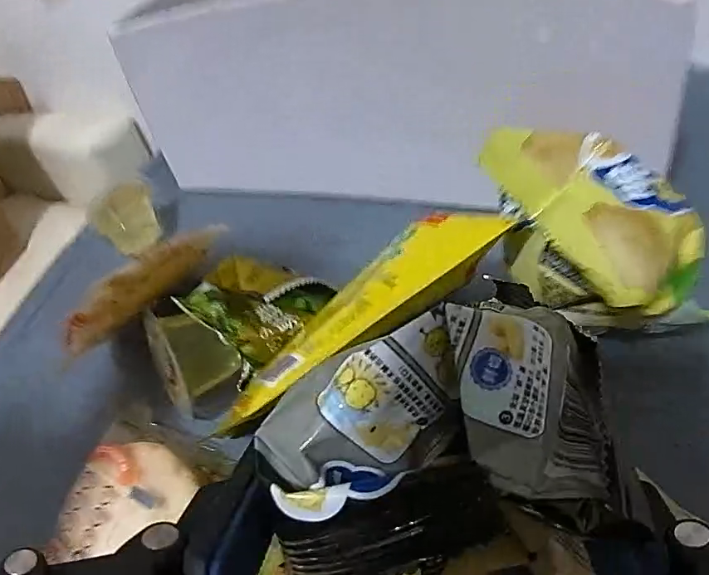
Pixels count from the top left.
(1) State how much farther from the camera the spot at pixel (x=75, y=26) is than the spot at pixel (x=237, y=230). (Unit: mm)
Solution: 364 millimeters
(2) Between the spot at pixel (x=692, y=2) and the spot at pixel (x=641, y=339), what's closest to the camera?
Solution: the spot at pixel (x=692, y=2)
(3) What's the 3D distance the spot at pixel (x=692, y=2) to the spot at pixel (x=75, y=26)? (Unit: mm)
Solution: 823 millimeters
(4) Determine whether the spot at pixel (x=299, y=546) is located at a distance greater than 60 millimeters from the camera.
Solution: yes
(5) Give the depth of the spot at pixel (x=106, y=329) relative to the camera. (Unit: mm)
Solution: 190 millimeters
